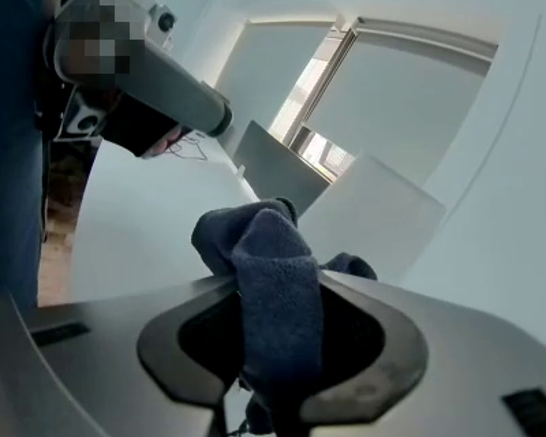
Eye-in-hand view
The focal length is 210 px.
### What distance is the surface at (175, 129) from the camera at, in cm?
about 13.8 cm

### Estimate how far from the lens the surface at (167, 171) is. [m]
about 0.701 m

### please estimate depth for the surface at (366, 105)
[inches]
about 31.0 in

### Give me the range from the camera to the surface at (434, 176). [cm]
about 45.2 cm

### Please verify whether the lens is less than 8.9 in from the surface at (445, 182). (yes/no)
no

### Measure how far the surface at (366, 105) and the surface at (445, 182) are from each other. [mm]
about 556 mm

